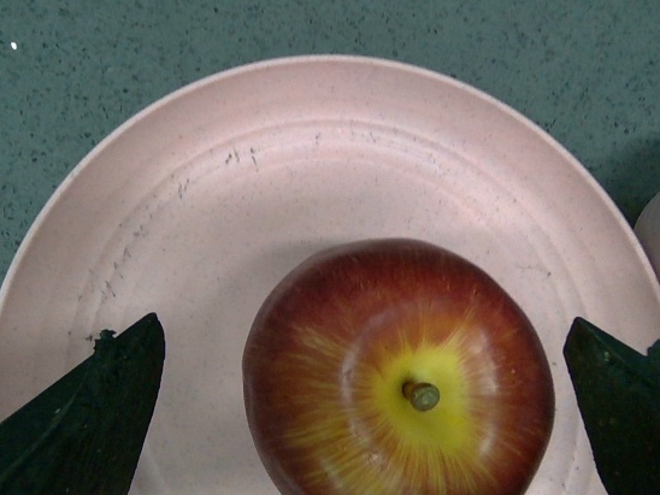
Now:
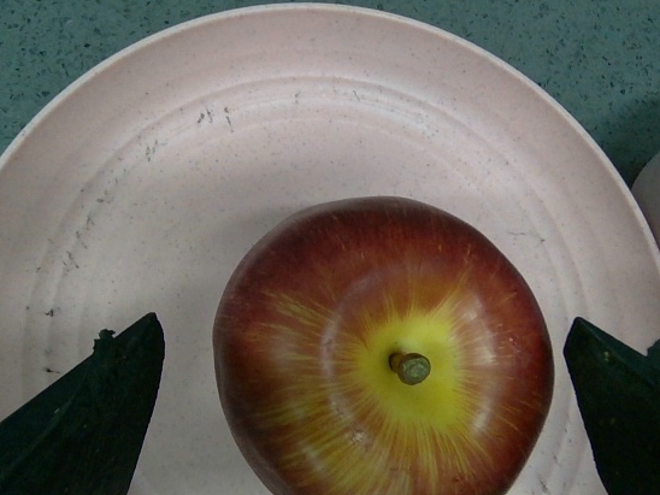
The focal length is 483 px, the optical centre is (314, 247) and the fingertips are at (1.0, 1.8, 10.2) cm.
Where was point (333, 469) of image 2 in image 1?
[351, 486]
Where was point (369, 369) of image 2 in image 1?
[384, 396]
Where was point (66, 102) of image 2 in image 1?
[109, 148]
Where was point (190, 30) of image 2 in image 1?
[221, 81]
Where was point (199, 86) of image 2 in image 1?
[227, 129]
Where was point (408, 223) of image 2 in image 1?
[420, 265]
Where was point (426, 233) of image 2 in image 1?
[436, 274]
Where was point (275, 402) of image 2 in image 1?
[300, 425]
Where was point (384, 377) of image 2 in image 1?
[398, 404]
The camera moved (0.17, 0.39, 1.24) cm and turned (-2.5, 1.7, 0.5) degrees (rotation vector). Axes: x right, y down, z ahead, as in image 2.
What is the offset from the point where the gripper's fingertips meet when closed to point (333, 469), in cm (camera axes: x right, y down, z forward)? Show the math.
In image 1: (351, 486)
Lens distortion: small
Corrected for the turn = (351, 486) rotated by (2.5, -1.7, -0.5) degrees = (338, 460)
Shift in y = 460 - 469 = -9 px, too small to triangulate
Depth by eye ≈ 8.7 cm
Right of the camera = (x - centre x) · depth / focal length = (333 - 314) · 8.7 / 483 = 0.3 cm
Down from the camera = (y - centre y) · depth / focal length = (469 - 247) · 8.7 / 483 = 4.0 cm
From the fingertips = (right, down, depth) - fingertips = (0.3, 4.0, 8.7) - (1.0, 1.8, 10.2) = (-0.7, 2.2, -1.5) cm
Would closing now pinch that exact spot? maybe
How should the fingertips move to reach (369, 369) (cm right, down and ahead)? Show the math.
In image 1: (384, 396)
Lens distortion: small
Corrected for the turn = (384, 396) rotated by (2.5, -1.7, -0.5) degrees = (370, 372)
Shift in y = 372 - 369 = 3 px, too small to triangulate
Depth by eye ≈ 9.2 cm
Right of the camera = (x - centre x) · depth / focal length = (369 - 314) · 9.2 / 483 = 1.0 cm
Down from the camera = (y - centre y) · depth / focal length = (369 - 247) · 9.2 / 483 = 2.3 cm
From the fingertips = (right, down, depth) - fingertips = (1.0, 2.3, 9.2) - (1.0, 1.8, 10.2) = (0.0, 0.5, -1.0) cm
Would closing now pinch that exact spot? yes
